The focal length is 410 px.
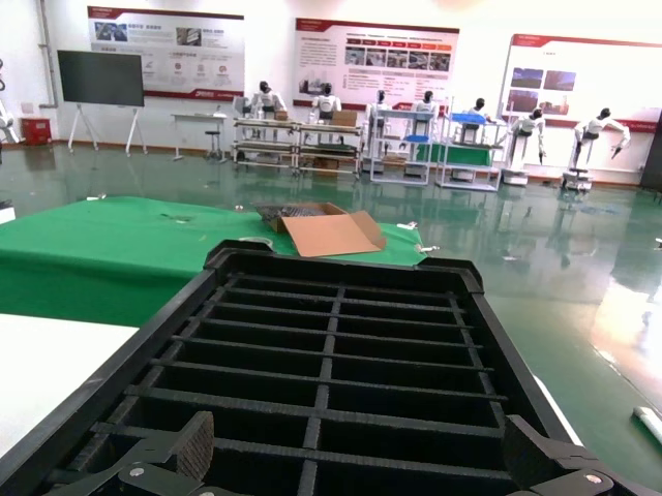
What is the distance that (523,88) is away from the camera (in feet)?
19.112

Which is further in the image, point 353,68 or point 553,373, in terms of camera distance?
point 353,68

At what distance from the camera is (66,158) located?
224.81 inches

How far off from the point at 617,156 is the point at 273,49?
540.5cm

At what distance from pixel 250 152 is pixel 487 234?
373.2 centimetres

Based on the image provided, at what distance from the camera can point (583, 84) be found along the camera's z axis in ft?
18.827

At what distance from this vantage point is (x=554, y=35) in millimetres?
5622

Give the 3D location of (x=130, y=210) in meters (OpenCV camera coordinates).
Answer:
(-0.559, -0.112, 1.114)

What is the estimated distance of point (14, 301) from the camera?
0.800 metres

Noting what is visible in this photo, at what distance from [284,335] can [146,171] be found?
5.668 meters

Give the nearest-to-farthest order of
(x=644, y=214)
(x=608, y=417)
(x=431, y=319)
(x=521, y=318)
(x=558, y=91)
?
(x=431, y=319), (x=608, y=417), (x=521, y=318), (x=644, y=214), (x=558, y=91)

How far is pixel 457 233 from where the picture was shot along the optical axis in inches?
155.67

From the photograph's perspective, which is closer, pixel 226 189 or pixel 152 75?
pixel 226 189

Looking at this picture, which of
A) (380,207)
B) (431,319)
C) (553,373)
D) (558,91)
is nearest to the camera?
(431,319)

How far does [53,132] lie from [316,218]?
7.142 metres

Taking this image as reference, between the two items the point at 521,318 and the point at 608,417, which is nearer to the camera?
the point at 608,417

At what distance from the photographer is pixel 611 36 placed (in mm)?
5561

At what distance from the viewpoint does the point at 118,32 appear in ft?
19.905

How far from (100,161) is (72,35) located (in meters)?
2.149

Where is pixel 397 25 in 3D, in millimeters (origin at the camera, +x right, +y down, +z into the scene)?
(931, -3258, 5810)

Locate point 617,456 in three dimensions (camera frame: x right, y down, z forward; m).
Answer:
(1.050, 0.762, 1.483)

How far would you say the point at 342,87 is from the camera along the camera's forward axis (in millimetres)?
6135

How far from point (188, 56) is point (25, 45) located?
231.9 cm
